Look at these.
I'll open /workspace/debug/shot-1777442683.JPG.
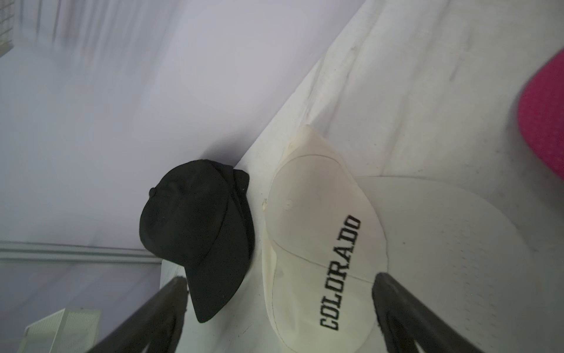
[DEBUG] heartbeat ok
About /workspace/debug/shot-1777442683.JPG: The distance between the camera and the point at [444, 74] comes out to 0.187 metres.
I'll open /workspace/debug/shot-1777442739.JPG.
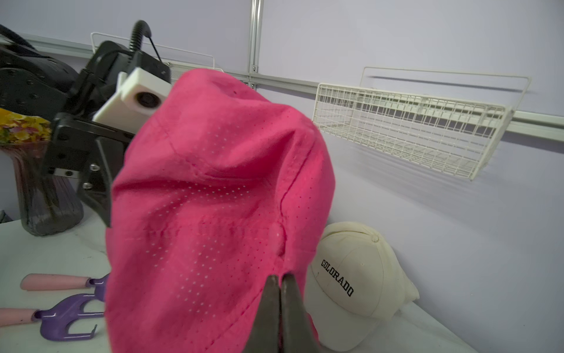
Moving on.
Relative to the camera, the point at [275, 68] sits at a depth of 0.714 metres.
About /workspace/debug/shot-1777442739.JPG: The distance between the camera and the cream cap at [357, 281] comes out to 0.381 metres.
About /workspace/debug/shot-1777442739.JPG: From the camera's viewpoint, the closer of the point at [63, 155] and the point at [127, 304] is the point at [127, 304].
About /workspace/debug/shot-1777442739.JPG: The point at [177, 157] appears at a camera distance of 0.102 metres.
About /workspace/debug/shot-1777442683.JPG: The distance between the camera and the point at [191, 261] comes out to 0.324 metres.
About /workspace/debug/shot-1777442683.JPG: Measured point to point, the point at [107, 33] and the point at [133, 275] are 0.598 metres apart.
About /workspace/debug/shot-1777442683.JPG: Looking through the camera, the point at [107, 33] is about 0.260 metres away.
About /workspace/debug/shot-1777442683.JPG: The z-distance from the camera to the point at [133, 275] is 0.588 metres.
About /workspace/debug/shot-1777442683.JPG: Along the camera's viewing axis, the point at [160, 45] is 0.284 metres out.
